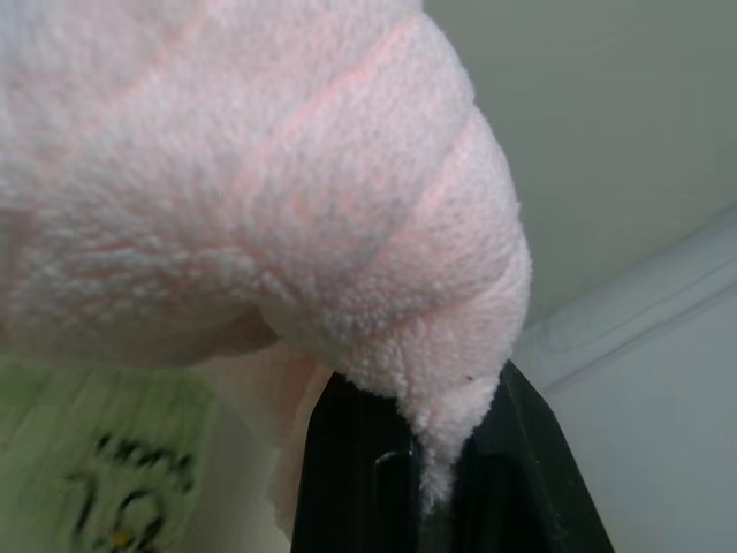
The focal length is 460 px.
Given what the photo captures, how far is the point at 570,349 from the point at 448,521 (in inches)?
36.71

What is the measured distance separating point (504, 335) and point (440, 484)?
2.3cm

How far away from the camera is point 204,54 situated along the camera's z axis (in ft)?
0.174

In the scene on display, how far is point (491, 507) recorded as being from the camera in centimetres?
6.1

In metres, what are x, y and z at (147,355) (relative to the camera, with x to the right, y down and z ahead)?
(-0.032, 0.011, 0.065)

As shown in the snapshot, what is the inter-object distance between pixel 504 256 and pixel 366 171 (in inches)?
0.92

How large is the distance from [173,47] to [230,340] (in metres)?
0.039

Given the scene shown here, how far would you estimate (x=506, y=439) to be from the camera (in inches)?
2.38

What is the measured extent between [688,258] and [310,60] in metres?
0.998

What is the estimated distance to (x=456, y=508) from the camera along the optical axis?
65 mm

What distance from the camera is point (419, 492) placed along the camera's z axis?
63 mm

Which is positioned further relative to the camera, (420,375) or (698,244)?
(698,244)

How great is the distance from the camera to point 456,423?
0.062m

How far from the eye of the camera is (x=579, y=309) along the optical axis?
0.901 metres

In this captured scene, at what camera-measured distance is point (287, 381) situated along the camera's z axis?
105 mm

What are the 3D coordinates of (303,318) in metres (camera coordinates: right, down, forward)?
(-0.009, 0.005, 0.061)

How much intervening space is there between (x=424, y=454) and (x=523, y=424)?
0.014m

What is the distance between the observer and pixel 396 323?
0.061 meters

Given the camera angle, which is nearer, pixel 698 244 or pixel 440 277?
pixel 440 277

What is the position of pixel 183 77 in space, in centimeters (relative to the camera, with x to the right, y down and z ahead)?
(-2.2, -2.4, 5.3)

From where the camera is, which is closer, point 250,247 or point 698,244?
point 250,247
